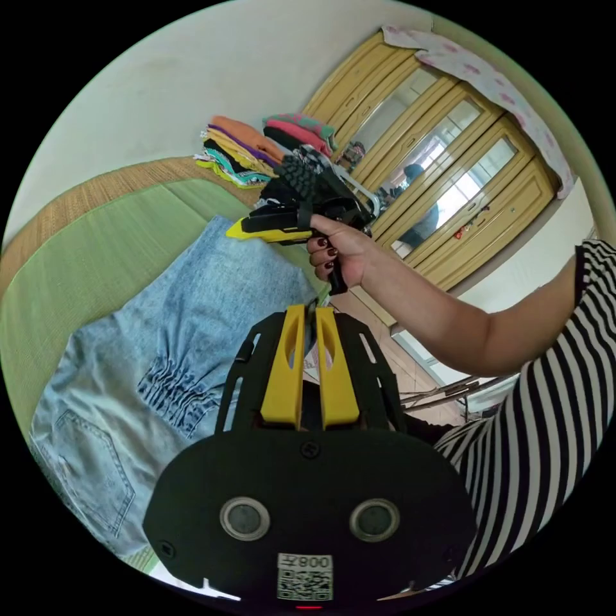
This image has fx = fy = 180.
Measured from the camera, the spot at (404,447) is 4.4 centimeters away.
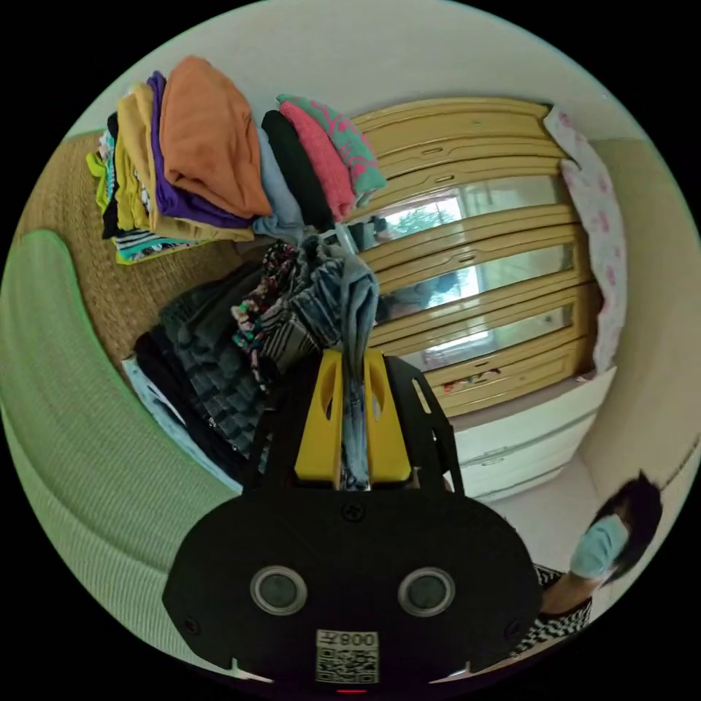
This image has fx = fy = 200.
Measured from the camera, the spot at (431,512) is 4.5 centimeters away.
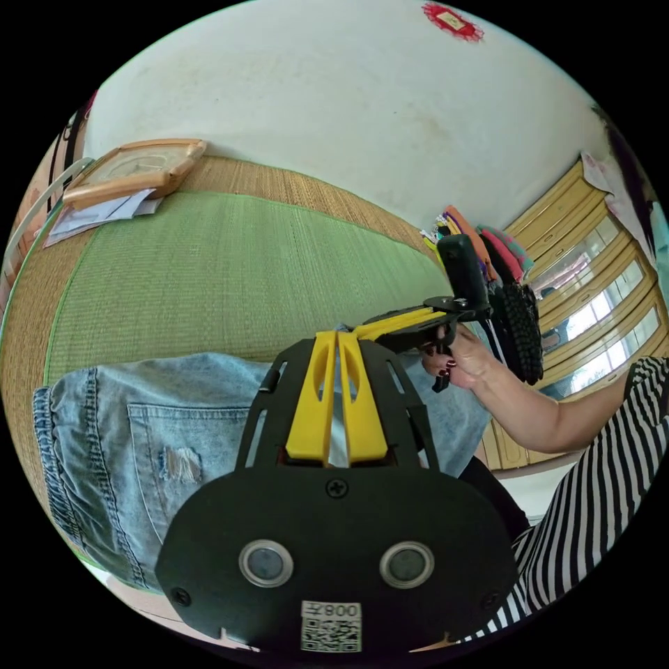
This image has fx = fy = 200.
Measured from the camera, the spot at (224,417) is 17.5 centimeters away.
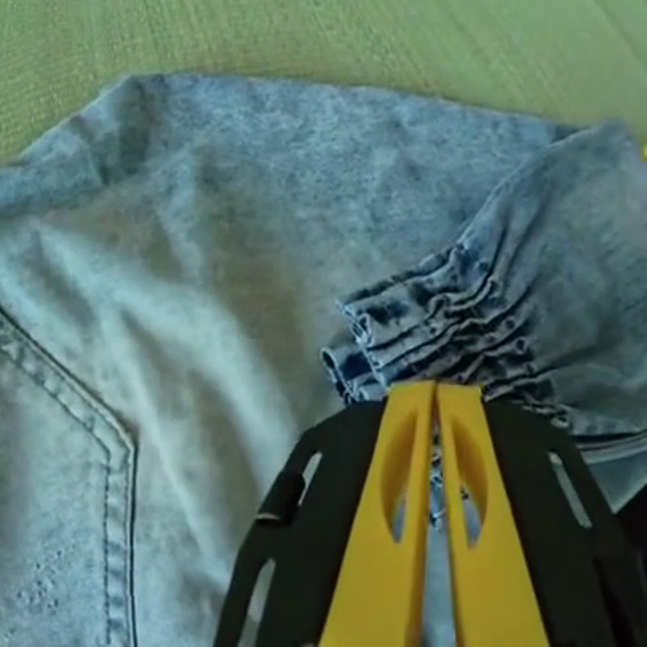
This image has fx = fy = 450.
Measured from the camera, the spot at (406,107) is 30.3 centimeters away.
